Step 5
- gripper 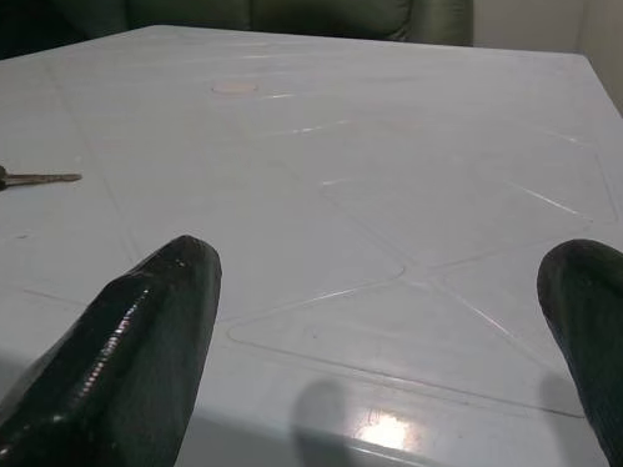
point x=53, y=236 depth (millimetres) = 292
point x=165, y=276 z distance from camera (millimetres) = 80
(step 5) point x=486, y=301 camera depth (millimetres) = 227
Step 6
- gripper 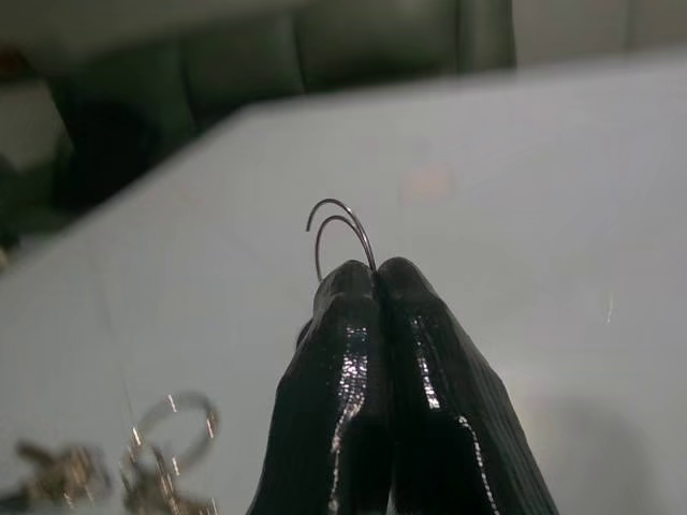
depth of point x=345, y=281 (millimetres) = 86
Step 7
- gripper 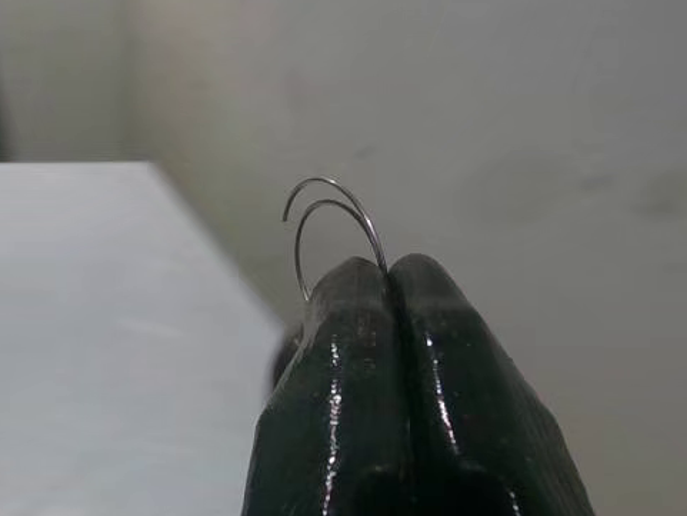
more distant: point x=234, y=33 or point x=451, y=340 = point x=234, y=33
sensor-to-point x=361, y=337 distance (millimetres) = 70
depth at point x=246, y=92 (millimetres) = 842
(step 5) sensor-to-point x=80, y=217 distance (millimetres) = 310
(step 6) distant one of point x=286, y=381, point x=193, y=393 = point x=193, y=393
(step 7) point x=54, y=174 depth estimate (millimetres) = 837
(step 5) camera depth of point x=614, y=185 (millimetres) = 336
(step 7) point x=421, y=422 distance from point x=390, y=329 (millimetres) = 14
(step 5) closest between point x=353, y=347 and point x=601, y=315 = point x=601, y=315
